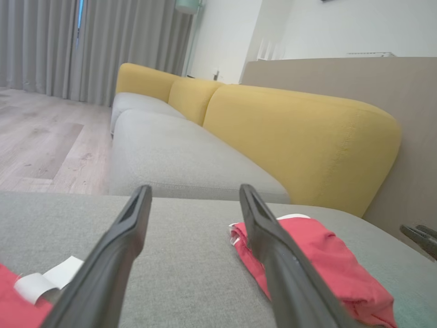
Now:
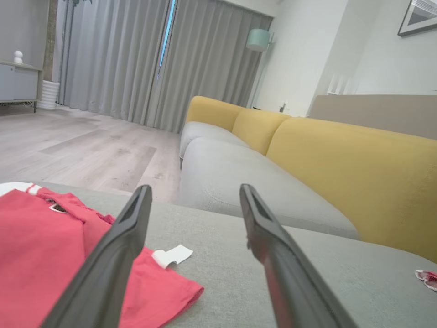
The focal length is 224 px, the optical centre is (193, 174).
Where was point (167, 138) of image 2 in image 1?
[97, 113]
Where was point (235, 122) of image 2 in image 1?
[170, 91]
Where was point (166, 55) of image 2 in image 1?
[84, 15]
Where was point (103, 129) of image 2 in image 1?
[14, 106]
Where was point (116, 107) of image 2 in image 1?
[28, 79]
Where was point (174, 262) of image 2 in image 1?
[53, 289]
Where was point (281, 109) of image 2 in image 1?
[215, 77]
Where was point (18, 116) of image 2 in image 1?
out of view
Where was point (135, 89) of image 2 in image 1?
[51, 56]
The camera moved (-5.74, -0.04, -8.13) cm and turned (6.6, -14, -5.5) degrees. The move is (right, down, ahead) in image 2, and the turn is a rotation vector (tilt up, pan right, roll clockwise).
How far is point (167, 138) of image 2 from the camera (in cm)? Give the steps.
Match in image 1: (97, 113)
Lens distortion: small
Without the rotation = (97, 113) rotated by (-6.6, 14, 5.5) degrees = (163, 138)
Disparity in x = 163 - 167 = -4 px, too small to triangulate
Estimated depth ≈ 299.7 cm
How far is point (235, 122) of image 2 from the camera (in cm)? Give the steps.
Match in image 1: (170, 91)
Lens distortion: small
Without the rotation = (170, 91) rotated by (-6.6, 14, 5.5) degrees = (232, 120)
Disparity in x = 232 - 235 = -3 px, too small to triangulate
Estimated depth ≈ 278.0 cm
